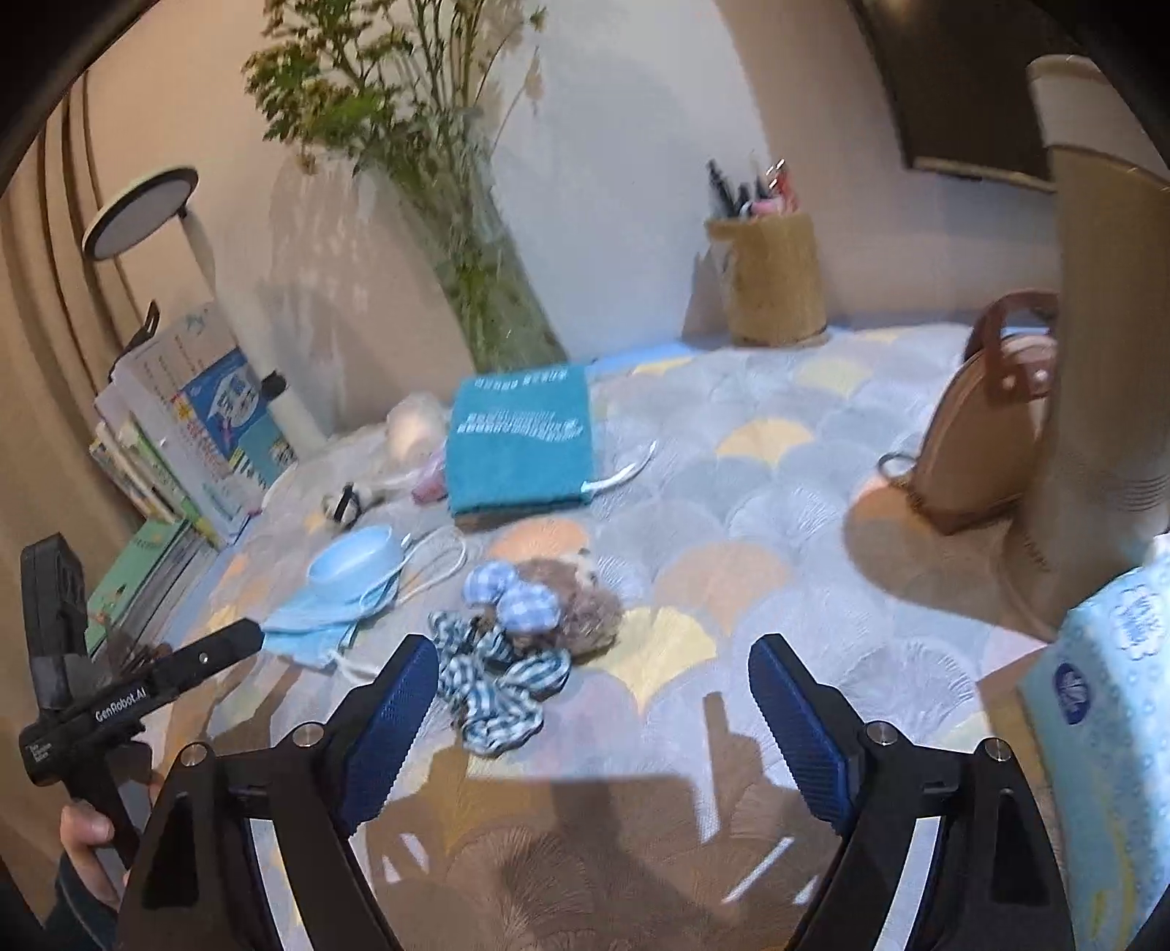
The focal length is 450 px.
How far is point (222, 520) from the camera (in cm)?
44.2
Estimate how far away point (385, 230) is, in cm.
37.1
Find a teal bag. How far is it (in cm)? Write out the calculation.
Pixel: (521, 431)
Opposite edges: (447, 446), (591, 434)
Apparent size = sqrt((591 - 447)^2 + (446 - 434)^2) = 144 px
Actual size ≈ 9.0 cm
Distance from the camera = focal length * actual size / apparent size = 450 * 9.0 / 144 = 28.1 cm
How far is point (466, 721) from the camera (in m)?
0.166
